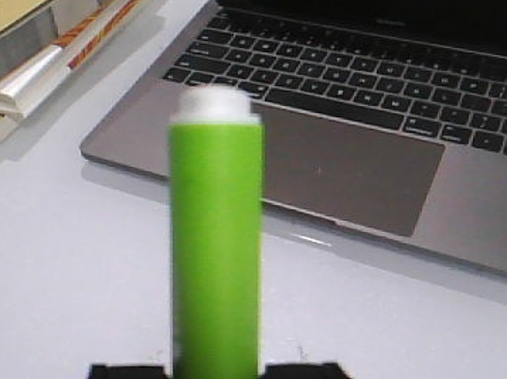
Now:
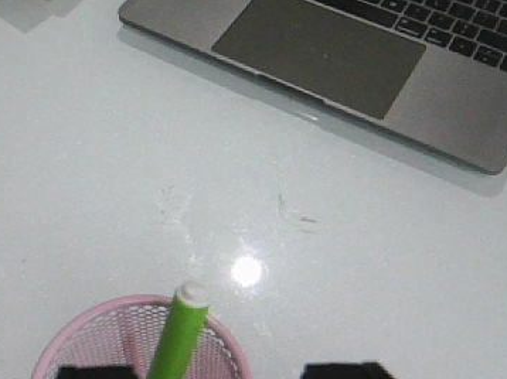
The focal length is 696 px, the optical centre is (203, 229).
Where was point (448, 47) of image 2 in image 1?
[470, 144]
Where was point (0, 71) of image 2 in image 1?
out of view
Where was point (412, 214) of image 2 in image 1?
[474, 354]
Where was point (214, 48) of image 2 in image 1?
hidden
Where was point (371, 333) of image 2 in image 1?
out of view
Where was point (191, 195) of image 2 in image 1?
hidden
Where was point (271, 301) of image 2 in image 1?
out of view
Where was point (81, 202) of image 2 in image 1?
out of view
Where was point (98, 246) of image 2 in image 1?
out of view
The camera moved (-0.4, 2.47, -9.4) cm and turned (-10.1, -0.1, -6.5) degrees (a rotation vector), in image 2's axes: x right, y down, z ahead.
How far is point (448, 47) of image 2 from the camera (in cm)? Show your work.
Match in image 1: (470, 144)
Lens distortion: small
Corrected for the turn = (470, 144) rotated by (10.1, 0.1, 6.5) degrees = (496, 48)
Disparity in x = 496 − 448 = 48 px
Pixels from centre = 496 − 203 = 293 px
Depth = (focal length × move right − pixels from centre × move ahead) / disparity = (696 × (-0.4) − 293 × (-9.4)) / 48 = (-278.4 − (-2754.2)) / 48 = 2475.8 / 48 = 51.6 cm
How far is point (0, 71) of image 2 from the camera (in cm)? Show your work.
Match in image 1: out of view, so can't triangulate
Depth ≈ 51.5 cm
